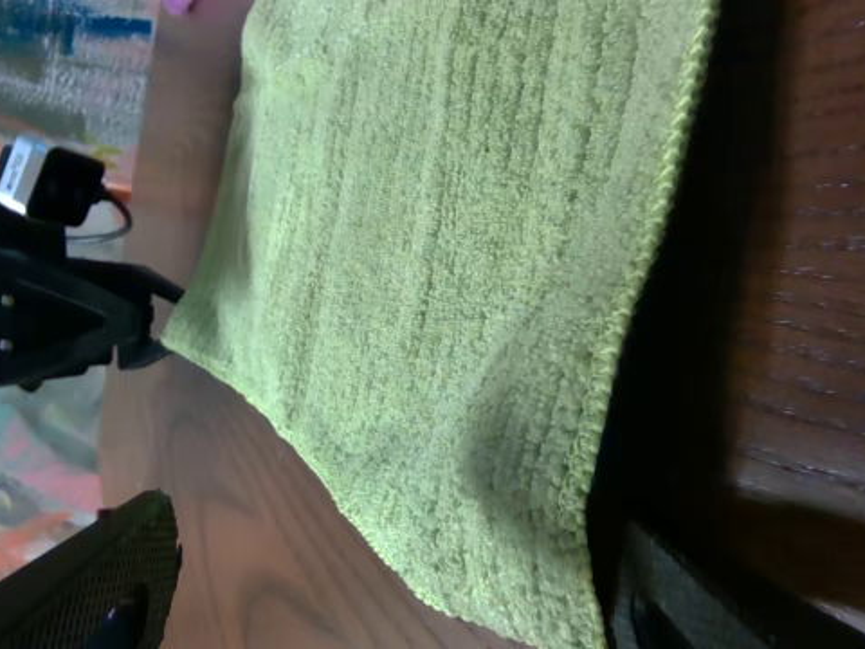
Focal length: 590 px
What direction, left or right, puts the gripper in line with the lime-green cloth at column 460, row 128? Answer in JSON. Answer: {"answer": "right"}
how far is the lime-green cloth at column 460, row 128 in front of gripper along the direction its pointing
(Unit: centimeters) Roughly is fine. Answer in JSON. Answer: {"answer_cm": 8}
